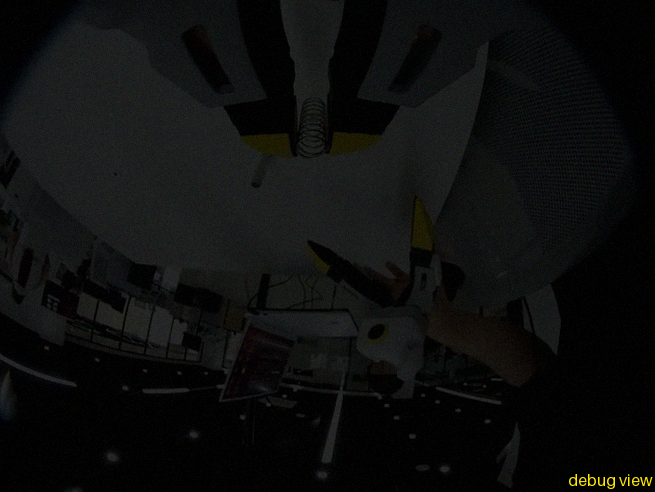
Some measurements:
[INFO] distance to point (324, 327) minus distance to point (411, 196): 28.1 cm
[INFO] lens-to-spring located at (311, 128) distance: 10.6 cm
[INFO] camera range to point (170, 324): 467.3 cm
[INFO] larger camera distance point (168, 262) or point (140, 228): point (168, 262)
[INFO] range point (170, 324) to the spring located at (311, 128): 645.3 cm
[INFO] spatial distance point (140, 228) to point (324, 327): 61.2 cm
